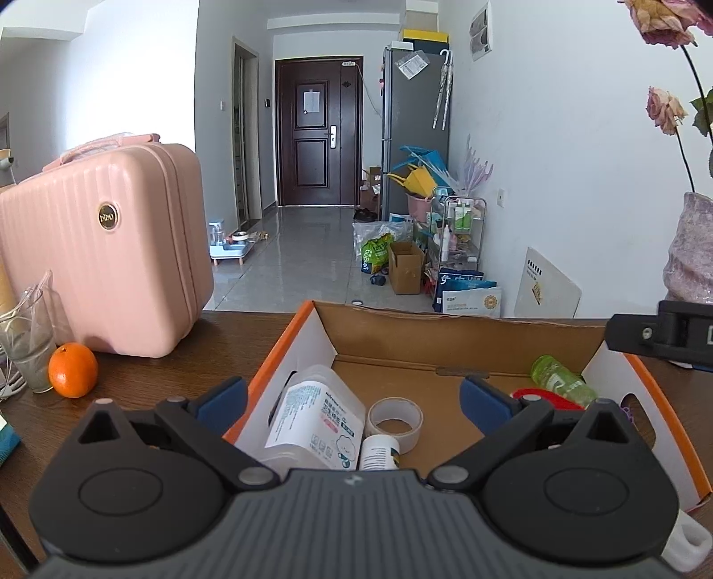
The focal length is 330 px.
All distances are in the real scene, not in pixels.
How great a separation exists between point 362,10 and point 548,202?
367.2 cm

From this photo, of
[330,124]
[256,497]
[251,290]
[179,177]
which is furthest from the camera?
[330,124]

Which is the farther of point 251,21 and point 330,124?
point 330,124

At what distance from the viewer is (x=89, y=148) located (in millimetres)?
287

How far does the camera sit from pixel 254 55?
2.922 metres

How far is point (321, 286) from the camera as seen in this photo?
2292 mm

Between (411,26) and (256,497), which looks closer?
(256,497)

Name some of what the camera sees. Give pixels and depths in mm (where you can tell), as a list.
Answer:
- clear wipes tub [311,419]
- white spray bottle [379,451]: 218 mm
- glass [26,351]
- tape roll [395,421]: 271 mm
- pink suitcase [106,249]: 256 mm
- open cardboard box [445,338]: 316 mm

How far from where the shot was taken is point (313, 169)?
4.240m

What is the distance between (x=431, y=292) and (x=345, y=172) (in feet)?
9.304

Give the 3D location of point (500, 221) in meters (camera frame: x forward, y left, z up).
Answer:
(1.552, -0.741, 0.383)

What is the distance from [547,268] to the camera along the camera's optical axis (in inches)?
43.25

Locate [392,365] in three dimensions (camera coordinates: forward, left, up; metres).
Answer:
(0.338, -0.039, -0.071)

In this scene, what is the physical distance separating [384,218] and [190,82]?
6.617 feet

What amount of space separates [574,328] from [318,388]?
0.846 ft

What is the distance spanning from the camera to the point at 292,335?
0.274m

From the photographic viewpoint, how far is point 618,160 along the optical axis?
0.650 m

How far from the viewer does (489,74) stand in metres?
1.483
